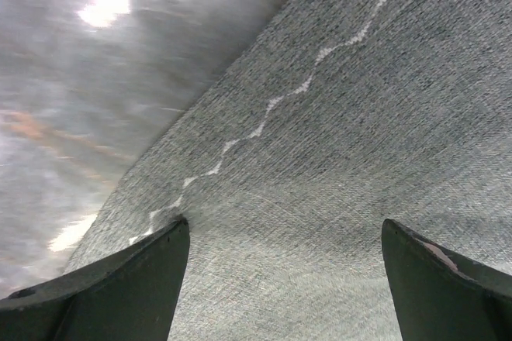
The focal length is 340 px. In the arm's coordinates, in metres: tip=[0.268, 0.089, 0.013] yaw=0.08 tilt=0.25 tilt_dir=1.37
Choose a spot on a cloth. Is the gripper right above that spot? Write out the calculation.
Cloth: pixel (411, 111)
Spot straight below the gripper: (282, 221)
Offset right in the image ≈ 0.048 m
Offset up in the image ≈ 0.052 m
Image right, in the arm's axes = (cos(yaw), sin(yaw)) = (cos(0.08), sin(0.08)) = (0.997, 0.080)
Image up, in the arm's axes = (-sin(yaw), cos(yaw)) = (-0.080, 0.997)
Move = offset right × image right + offset up × image up = 0.048 × (0.997, 0.080) + 0.052 × (-0.080, 0.997) = (0.044, 0.056) m
New position = tip + move = (0.268, 0.089) + (0.044, 0.056) = (0.312, 0.145) m
Length of the move = √(0.044² + 0.056²) = 0.071 m
Lined up (within 0.02 m)? 0.071 ≥ 0.02, so no
